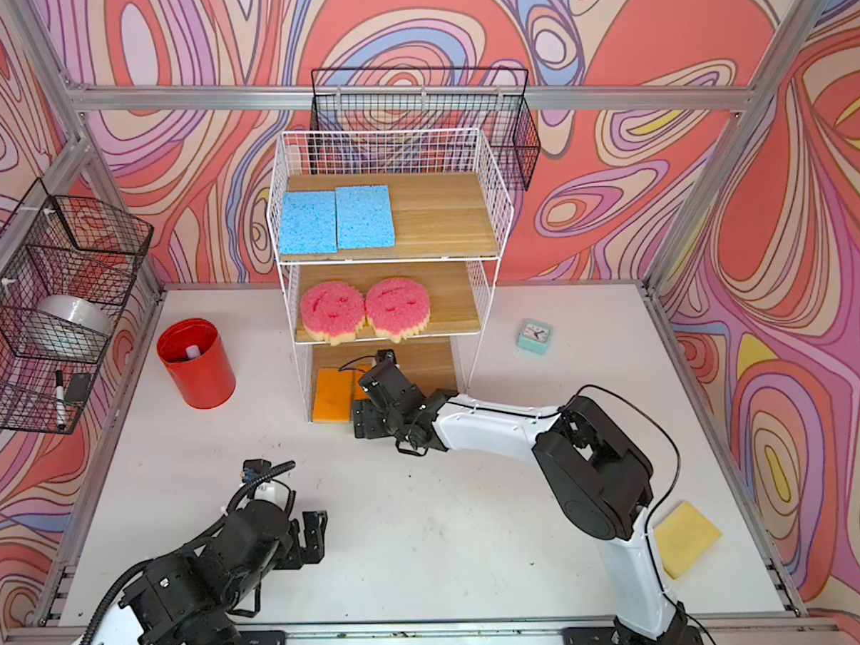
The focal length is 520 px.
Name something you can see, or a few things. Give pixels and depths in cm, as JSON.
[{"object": "yellow pink smiley sponge", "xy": [398, 308], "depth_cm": 80.4}, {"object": "pink smiley scrub sponge", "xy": [333, 310], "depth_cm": 80.7}, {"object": "mint square alarm clock", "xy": [536, 337], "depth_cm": 111.3}, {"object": "white wire wooden shelf rack", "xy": [384, 240], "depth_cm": 69.6}, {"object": "red cylindrical cup", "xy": [192, 349], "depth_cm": 100.5}]
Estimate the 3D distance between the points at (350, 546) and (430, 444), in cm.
26.5
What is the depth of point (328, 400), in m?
0.994
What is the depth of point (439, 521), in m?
0.877
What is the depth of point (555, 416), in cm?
57.7
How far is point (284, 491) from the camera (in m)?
0.670
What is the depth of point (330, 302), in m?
0.812
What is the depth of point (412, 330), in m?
0.803
